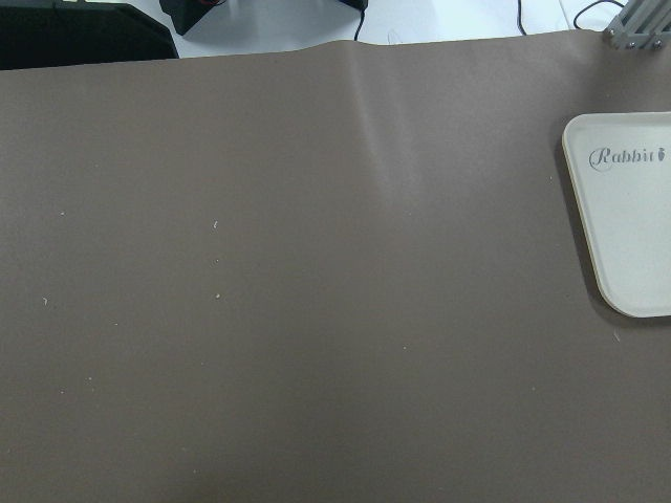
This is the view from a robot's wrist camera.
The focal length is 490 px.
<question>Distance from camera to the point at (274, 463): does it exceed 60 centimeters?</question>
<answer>no</answer>
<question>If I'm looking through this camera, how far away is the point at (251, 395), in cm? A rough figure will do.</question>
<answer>The depth is 42 centimeters.</answer>
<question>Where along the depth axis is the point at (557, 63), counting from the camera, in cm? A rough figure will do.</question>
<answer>I'd estimate 56 centimeters.</answer>
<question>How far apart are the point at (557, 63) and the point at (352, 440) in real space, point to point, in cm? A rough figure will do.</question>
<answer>Close to 47 centimeters.</answer>
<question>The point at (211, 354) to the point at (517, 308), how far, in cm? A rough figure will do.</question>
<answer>Around 28 centimeters.</answer>
